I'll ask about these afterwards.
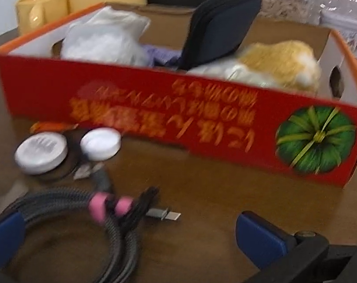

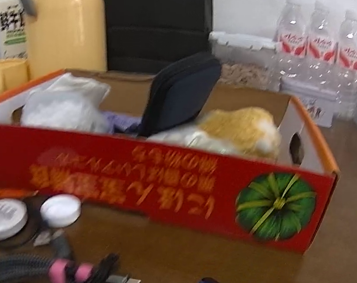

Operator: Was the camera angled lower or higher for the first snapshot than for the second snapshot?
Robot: lower
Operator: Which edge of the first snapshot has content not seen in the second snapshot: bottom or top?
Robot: bottom
